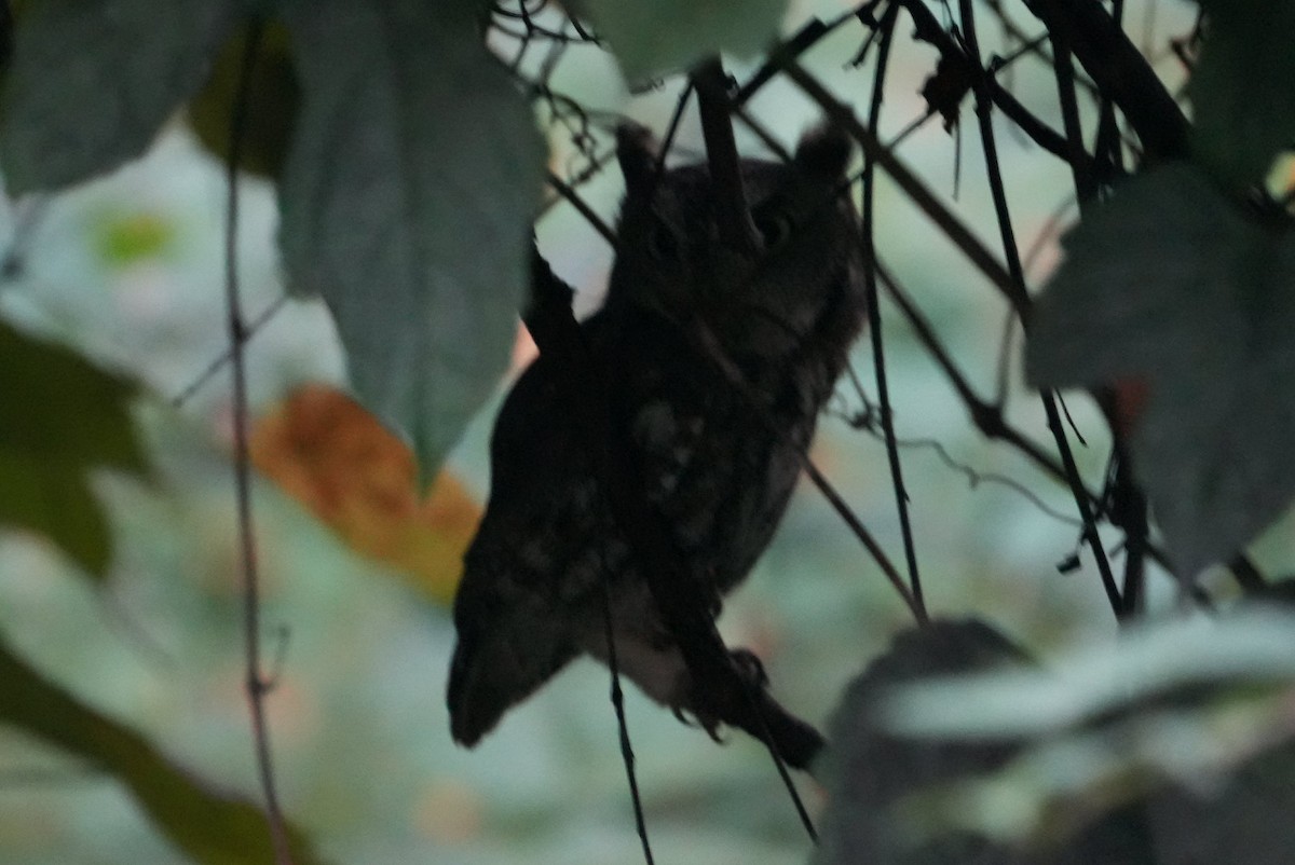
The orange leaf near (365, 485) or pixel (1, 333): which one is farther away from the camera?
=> the orange leaf near (365, 485)
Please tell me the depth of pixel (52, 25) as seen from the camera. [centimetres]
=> 47.3 centimetres
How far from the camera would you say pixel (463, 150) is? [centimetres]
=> 46.0 centimetres
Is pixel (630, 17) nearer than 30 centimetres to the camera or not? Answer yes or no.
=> no
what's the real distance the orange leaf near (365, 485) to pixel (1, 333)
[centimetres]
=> 15.0 centimetres
